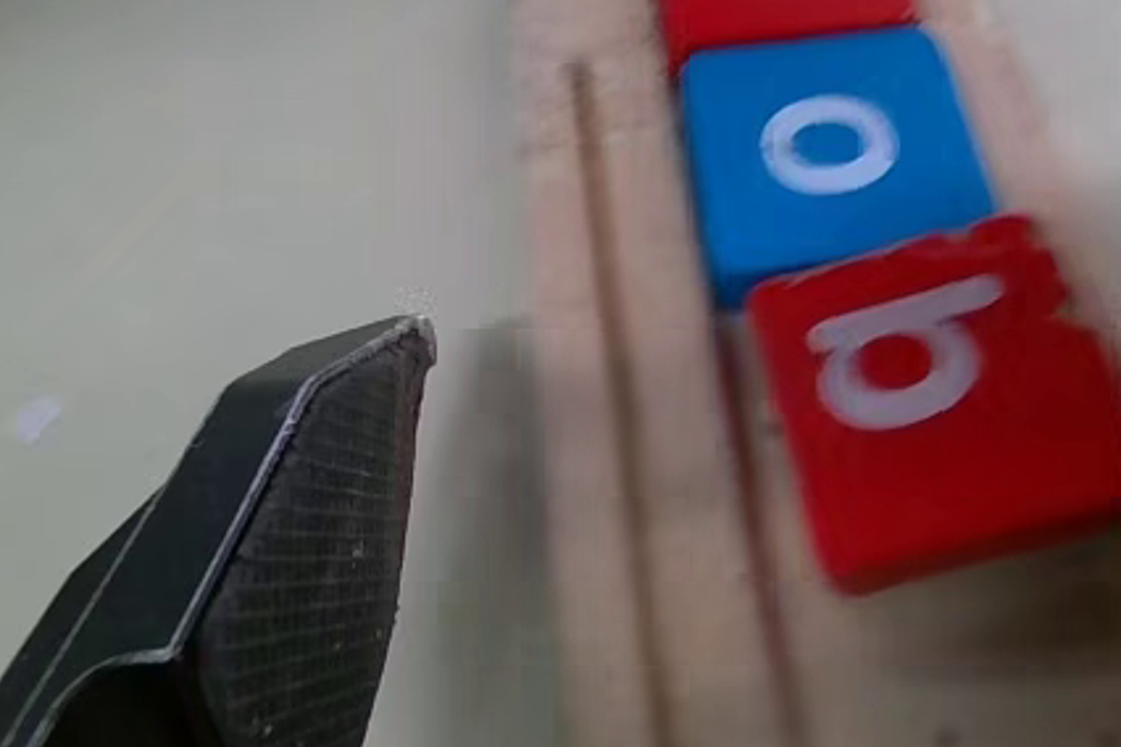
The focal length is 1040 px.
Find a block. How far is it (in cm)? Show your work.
Position in the image: (832, 153)
Edge pixels: (694, 189), (957, 96)
Size in pixels = √((957 − 694)² + (189 − 96)²) = 279 px
Actual size ≈ 3.1 cm
Depth = focal length × actual size / size in pixels = 1040 × 3.1 / 279 = 11.6 cm
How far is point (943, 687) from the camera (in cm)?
8.9
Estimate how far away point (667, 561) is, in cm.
9.6
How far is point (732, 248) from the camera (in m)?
0.107
